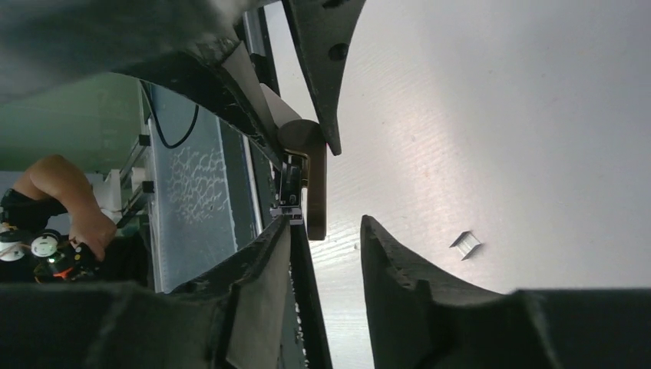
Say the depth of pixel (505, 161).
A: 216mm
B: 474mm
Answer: A
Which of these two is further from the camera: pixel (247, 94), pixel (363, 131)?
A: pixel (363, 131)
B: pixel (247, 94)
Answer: A
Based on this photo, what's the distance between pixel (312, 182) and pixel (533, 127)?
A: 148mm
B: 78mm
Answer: A
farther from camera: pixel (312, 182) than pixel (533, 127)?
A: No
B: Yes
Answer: A
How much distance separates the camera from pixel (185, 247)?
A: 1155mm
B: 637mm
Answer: B
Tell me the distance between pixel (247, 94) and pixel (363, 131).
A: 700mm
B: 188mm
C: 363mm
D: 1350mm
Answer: B
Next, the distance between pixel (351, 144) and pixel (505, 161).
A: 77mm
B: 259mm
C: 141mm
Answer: C
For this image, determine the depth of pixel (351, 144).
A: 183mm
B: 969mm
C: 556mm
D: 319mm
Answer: D
